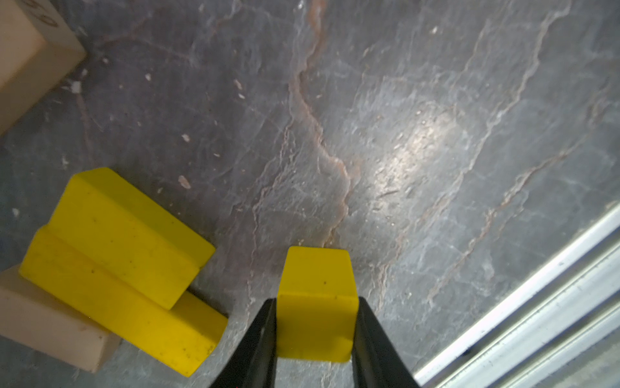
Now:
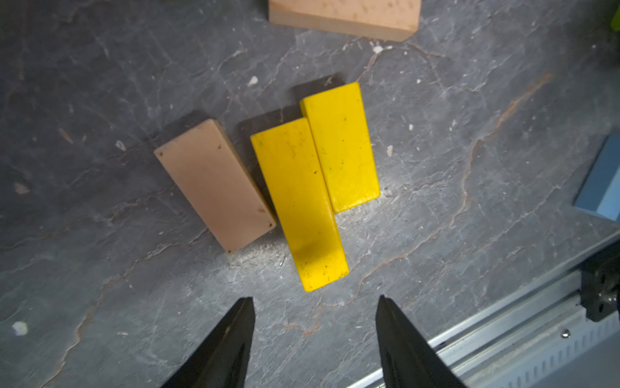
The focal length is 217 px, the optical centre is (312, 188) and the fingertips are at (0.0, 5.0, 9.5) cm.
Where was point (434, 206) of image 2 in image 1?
[298, 206]
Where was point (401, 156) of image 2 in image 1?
[203, 178]
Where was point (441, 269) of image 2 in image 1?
[376, 275]
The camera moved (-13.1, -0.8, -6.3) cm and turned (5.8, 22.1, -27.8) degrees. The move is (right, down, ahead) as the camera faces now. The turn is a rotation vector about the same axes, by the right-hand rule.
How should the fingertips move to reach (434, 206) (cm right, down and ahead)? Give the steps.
Match in image 1: (298, 206)
Lens distortion: small
Without the rotation = (298, 206) rotated by (-5.8, -22.1, 27.8) degrees = (196, 199)
Parallax in x = 196 - 434 = -238 px
Pixels from centre = 196 - 312 = -116 px
Depth = (focal length * move right - pixels from centre * move ahead) / parallax = (217 * (-13.1) - (-116) * (-6.3)) / (-238) = (-2842.7 - 730.8) / (-238) = -3573.5 / (-238) = 15.0 cm
Right of the camera = (x - centre x) * depth / focal length = (434 - 312) * 15.0 / 217 = 8.4 cm
Down from the camera = (y - centre y) * depth / focal length = (206 - 188) * 15.0 / 217 = 1.2 cm
Offset = (right, down, depth) - fingertips = (8.4, 1.2, 15.0) - (0.0, 5.0, 9.5) = (8.4, -3.8, 5.5) cm
Would the fingertips close on that exact spot? no
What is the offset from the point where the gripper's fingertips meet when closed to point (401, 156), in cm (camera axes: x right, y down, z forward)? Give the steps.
Match in image 1: (203, 178)
Lens distortion: small
Without the rotation = (203, 178) rotated by (-5.8, -22.1, 27.8) degrees = (92, 110)
Parallax in x = 92 - 401 = -309 px
Pixels from centre = 92 - 312 = -220 px
Depth = (focal length * move right - pixels from centre * move ahead) / parallax = (217 * (-13.1) - (-220) * (-6.3)) / (-309) = (-2842.7 - 1386) / (-309) = -4228.7 / (-309) = 13.7 cm
Right of the camera = (x - centre x) * depth / focal length = (401 - 312) * 13.7 / 217 = 5.6 cm
Down from the camera = (y - centre y) * depth / focal length = (156 - 188) * 13.7 / 217 = -2.0 cm
Offset = (right, down, depth) - fingertips = (5.6, -2.0, 13.7) - (0.0, 5.0, 9.5) = (5.6, -7.0, 4.2) cm
Would the fingertips close on that exact spot? no
